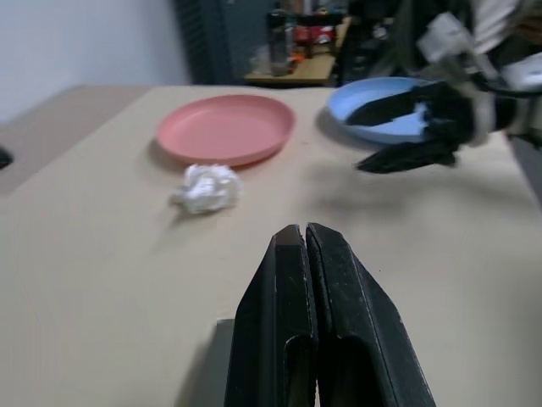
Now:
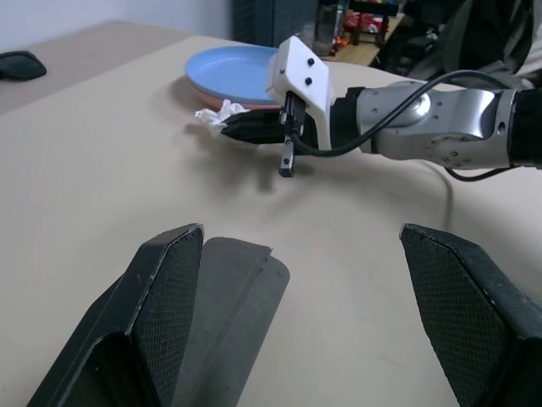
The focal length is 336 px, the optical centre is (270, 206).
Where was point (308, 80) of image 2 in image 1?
moved
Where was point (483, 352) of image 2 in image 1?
on the gripper
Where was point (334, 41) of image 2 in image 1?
[290, 58]
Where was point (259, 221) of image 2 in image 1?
hidden
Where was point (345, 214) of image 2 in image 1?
hidden
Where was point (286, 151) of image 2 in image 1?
moved
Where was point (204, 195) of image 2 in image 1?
[207, 270]
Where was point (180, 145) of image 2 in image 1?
[170, 218]
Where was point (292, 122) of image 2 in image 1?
moved
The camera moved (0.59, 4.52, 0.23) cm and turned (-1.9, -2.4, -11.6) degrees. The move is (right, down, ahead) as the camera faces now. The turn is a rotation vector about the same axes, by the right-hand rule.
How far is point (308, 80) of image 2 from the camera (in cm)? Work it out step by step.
In image 1: it moved, so can't triangulate
Estimated depth ≈ 24.9 cm
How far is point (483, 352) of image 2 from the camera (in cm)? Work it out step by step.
In image 1: it moves with the camera, so can't triangulate
Estimated depth ≈ 6.3 cm
